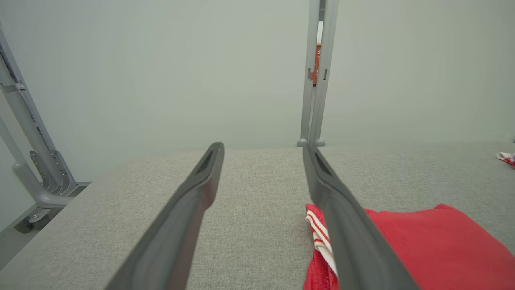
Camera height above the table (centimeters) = 22.0
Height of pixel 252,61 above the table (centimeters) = 15.9
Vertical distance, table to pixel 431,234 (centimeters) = 3.5
